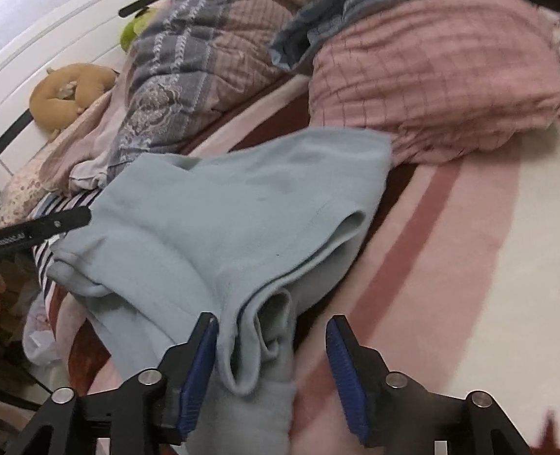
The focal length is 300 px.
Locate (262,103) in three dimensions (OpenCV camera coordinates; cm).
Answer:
(-2.4, -18.4, 41.8)

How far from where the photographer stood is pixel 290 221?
16.3 cm

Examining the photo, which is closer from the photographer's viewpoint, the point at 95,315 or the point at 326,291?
the point at 326,291

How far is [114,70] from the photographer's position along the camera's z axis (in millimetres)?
1033

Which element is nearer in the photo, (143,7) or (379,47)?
(379,47)

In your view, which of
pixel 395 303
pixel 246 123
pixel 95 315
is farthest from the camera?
pixel 246 123

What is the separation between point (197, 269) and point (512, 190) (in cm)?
21.5

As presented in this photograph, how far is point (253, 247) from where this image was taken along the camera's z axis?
0.158m

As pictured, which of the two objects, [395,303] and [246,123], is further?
[246,123]

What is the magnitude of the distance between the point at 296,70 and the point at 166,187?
0.211 metres

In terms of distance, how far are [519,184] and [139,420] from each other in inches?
9.31

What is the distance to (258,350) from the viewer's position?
0.112 m

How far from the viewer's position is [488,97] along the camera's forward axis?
5.89 inches

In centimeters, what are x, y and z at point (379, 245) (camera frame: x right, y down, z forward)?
(5.8, 1.0, 16.8)

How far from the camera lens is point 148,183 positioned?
0.908 feet

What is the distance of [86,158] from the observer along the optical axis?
0.520 m

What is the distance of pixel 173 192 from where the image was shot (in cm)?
25.3

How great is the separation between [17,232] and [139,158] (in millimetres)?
177

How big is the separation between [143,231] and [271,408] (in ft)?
0.595

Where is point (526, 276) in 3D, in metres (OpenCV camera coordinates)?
(0.132, 0.023, 0.119)

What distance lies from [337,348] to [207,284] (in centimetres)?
8.9

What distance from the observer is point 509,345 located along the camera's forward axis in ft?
0.333

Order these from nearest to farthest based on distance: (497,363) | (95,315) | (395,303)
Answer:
(497,363)
(395,303)
(95,315)
